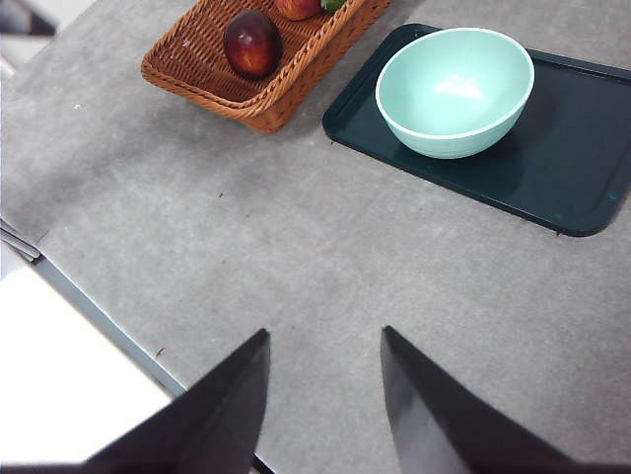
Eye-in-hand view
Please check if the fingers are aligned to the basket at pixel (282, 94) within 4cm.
no
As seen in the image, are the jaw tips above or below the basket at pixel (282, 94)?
below
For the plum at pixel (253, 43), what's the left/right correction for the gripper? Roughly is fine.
left by 7cm
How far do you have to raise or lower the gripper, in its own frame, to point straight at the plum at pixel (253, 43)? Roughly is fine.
up by 9cm
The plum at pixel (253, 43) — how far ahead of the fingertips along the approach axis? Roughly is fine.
39cm
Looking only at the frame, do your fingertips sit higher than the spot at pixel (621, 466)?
yes
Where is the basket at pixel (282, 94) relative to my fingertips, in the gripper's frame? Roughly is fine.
left by 4cm, up by 4cm, forward by 33cm
